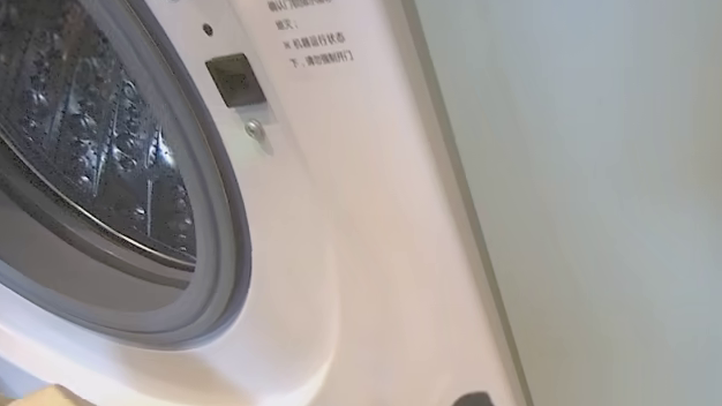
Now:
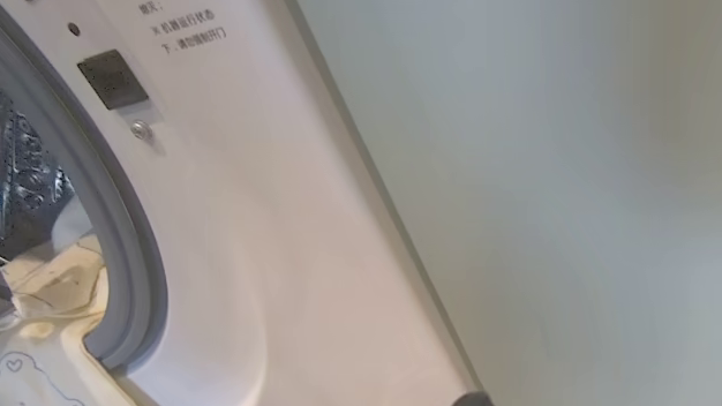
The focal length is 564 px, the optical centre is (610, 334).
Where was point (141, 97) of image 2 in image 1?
[259, 99]
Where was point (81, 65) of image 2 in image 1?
[208, 63]
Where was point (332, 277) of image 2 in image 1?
[410, 287]
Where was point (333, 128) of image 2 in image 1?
[437, 153]
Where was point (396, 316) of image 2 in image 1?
[463, 331]
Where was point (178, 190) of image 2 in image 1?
[278, 187]
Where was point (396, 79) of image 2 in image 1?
[504, 116]
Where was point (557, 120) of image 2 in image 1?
[651, 173]
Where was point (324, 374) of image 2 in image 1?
[385, 374]
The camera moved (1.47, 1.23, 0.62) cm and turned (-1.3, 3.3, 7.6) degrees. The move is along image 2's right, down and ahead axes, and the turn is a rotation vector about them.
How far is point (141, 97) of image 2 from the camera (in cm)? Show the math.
Match in image 1: (259, 99)
Lens distortion: too large to triangulate
Depth by eye ≈ 23.5 cm
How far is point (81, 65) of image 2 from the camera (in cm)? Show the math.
Match in image 1: (208, 63)
Lens distortion: too large to triangulate
Depth by eye ≈ 22.6 cm
